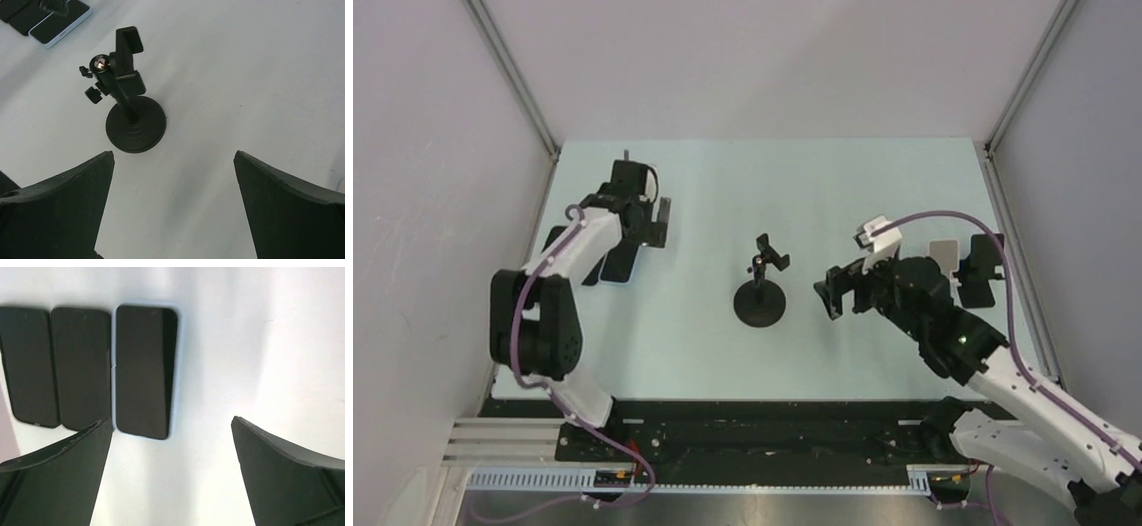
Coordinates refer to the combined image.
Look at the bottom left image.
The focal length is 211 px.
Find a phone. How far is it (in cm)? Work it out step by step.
Pixel: (144, 372)
Endpoints: (140, 435), (148, 306)
Span in pixels = √((148 - 140)² + (435 - 306)²) = 129 px
Real span ≈ 14.3 cm
Distance from the camera = focal length × real span / span in pixels = 211 × 14.3 / 129 = 23.4 cm
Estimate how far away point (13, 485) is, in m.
0.06
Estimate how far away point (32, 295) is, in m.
0.24
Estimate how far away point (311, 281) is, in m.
0.18
